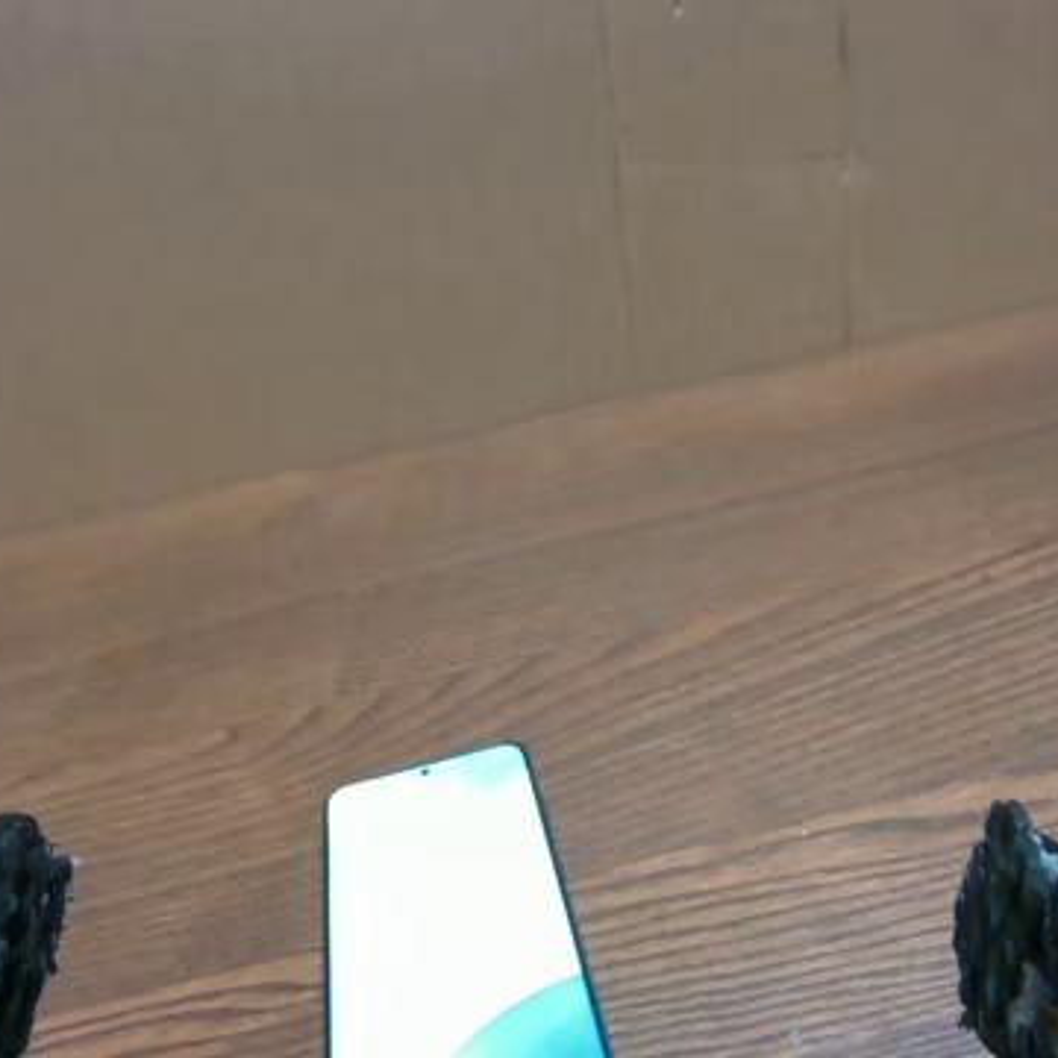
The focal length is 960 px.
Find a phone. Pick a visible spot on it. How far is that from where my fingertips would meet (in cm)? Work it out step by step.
Where the fingertips would meet: at (513, 869), depth ≈ 9.5 cm
Phone: at (456, 983), depth ≈ 26.7 cm
Forward = object depth - fingertip depth = 26.7 - 9.5 = 17.2 cm
Right of the fingertips ≈ -1.8 cm
Down from the fingertips ≈ 9.3 cm
Straight-line distance = sqrt(forward^2 + right^2 + down^2) = sqrt(17.2^2 + (-1.8)^2 + 9.3^2) = 19.6 cm
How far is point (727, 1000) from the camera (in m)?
0.259
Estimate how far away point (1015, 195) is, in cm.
61.5
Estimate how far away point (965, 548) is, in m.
0.420
